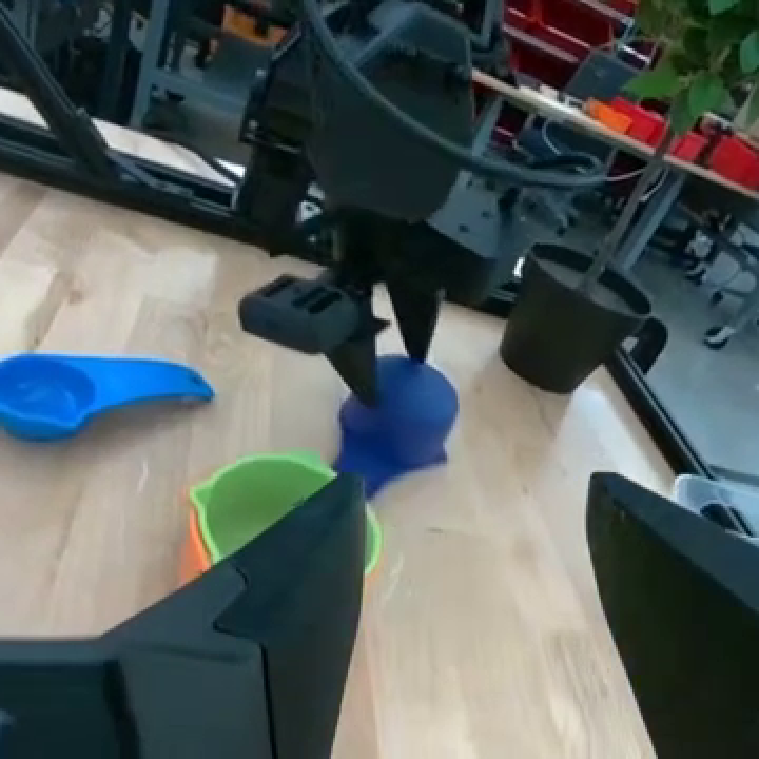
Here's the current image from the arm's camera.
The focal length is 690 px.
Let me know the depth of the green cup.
Roughly 30.3 centimeters
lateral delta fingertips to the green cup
Left by 8.2 centimeters
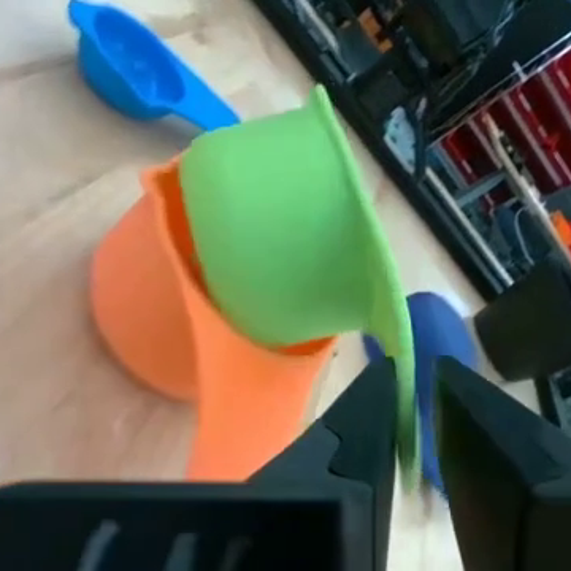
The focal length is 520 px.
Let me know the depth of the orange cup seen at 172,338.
Roughly 15.8 centimeters
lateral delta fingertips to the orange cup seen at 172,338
Left by 6.9 centimeters
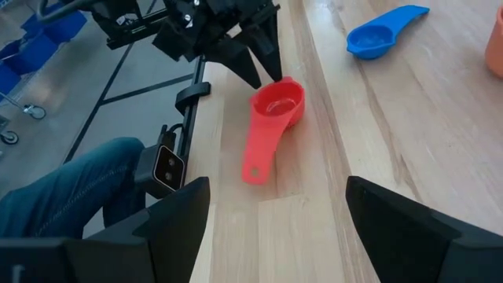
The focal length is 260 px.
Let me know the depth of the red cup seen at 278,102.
Roughly 30.0 centimeters
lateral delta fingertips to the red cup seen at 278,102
Right by 2.0 centimeters
